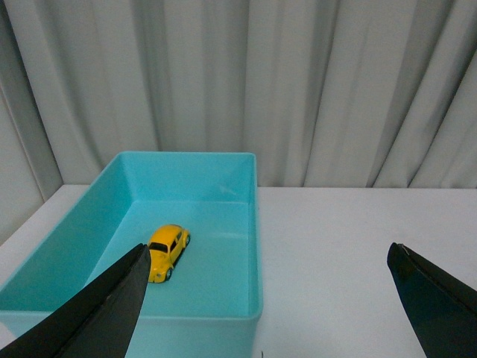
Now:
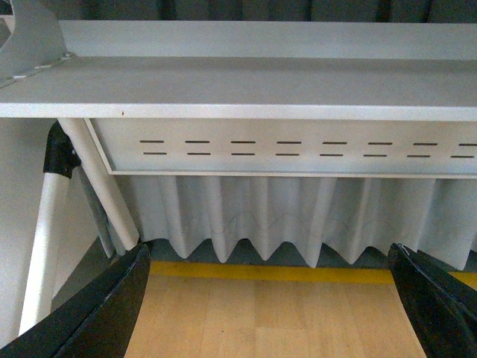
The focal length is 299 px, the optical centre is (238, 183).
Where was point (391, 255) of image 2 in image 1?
on the gripper
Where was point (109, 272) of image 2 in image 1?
on the gripper
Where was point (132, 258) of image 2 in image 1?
on the gripper
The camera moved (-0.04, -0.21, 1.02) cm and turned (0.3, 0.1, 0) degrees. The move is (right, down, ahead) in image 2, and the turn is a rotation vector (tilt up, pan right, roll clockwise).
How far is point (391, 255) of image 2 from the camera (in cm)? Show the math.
Same point in image 1: it moves with the camera, so can't triangulate
Depth ≈ 9.9 cm
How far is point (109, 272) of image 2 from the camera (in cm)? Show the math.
Same point in image 1: it moves with the camera, so can't triangulate
Depth ≈ 8.2 cm
